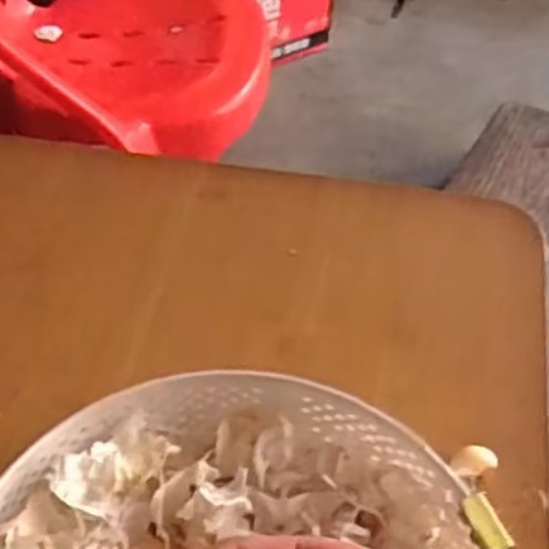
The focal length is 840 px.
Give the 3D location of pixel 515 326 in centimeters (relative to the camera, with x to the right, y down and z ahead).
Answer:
(13.9, 2.9, 50.2)

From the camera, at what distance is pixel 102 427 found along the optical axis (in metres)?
0.410

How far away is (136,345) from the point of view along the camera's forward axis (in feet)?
1.654

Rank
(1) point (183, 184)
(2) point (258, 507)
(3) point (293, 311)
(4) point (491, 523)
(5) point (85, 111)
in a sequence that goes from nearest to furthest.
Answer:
(4) point (491, 523) < (2) point (258, 507) < (3) point (293, 311) < (1) point (183, 184) < (5) point (85, 111)

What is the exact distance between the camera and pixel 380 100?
142.8 cm

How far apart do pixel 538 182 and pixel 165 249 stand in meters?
0.699

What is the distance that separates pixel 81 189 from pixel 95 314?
121mm

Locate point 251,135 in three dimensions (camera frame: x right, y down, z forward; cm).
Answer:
(-3.7, -22.4, 135.0)

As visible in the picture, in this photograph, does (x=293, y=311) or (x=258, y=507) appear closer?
(x=258, y=507)

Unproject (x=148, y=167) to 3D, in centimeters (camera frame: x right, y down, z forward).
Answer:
(-9.3, -7.9, 61.2)

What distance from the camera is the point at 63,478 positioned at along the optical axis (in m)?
0.378

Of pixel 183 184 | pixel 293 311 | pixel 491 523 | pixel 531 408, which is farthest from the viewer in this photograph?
pixel 183 184

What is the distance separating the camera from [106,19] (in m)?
1.109

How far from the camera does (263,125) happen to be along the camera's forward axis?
4.500ft

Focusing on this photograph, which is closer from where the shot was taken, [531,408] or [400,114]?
[531,408]

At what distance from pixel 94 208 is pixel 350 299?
0.631 ft

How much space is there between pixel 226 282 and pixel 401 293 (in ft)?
0.356

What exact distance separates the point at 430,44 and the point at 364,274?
111.8 cm

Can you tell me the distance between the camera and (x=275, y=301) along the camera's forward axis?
20.55 inches

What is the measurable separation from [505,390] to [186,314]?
0.620 ft

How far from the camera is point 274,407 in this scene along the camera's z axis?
42.1 centimetres

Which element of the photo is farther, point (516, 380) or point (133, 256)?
point (133, 256)

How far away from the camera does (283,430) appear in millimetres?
412
